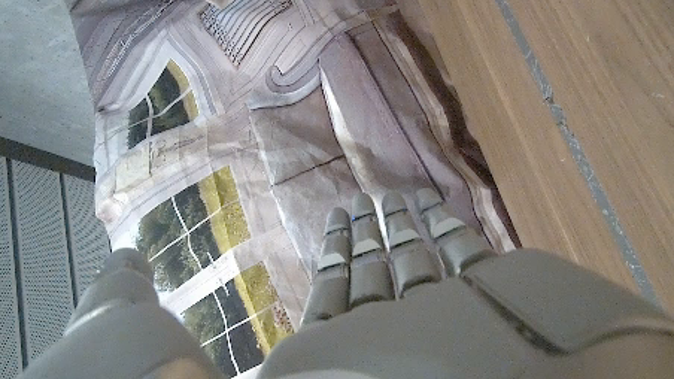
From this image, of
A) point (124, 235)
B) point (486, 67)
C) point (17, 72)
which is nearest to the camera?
point (486, 67)

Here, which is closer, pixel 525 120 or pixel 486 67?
pixel 525 120

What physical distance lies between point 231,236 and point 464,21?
47.0 cm

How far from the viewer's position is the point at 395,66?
0.63m

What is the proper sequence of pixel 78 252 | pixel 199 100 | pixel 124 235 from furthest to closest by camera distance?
pixel 78 252
pixel 199 100
pixel 124 235

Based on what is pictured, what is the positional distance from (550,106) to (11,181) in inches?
66.34

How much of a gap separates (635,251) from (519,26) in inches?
8.27

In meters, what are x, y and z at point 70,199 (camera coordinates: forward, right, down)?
(1.423, -1.128, 0.043)

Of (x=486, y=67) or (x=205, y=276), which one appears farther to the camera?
(x=205, y=276)

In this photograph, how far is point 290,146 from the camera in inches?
25.57

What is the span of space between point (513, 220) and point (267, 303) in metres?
0.42

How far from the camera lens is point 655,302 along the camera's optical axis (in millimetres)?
253

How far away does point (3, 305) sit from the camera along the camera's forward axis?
3.564ft

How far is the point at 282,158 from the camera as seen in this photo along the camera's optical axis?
637 mm

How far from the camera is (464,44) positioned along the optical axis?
1.635 ft

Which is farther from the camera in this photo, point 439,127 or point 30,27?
point 30,27

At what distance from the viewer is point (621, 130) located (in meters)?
0.24

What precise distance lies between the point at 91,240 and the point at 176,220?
1.10 metres

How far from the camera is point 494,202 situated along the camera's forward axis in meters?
0.57

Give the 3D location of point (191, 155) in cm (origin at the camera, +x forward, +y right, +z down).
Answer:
(67.6, -29.0, -5.8)

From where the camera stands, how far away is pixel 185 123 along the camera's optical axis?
2.536 feet

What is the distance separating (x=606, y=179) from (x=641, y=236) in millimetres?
47

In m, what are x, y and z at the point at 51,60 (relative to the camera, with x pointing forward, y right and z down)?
(1.104, -0.904, -0.369)
